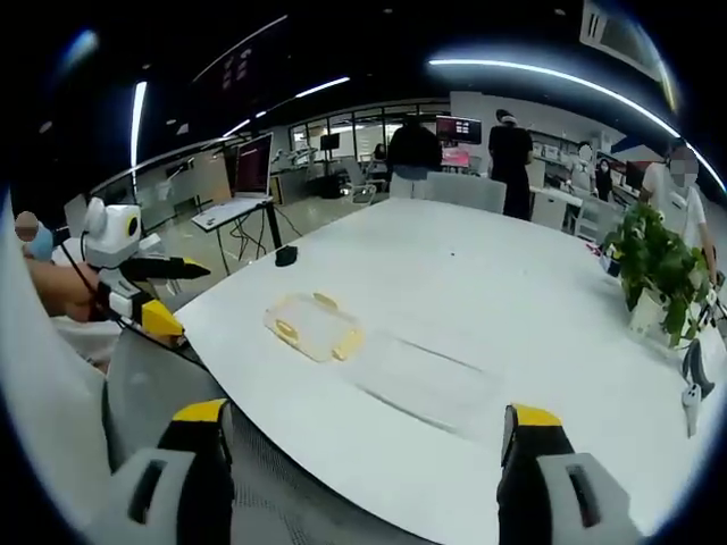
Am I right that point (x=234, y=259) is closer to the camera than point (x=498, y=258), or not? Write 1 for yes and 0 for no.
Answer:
0
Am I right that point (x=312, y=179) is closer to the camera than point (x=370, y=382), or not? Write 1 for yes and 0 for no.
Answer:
0
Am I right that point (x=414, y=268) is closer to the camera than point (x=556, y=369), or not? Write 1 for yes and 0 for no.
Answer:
0
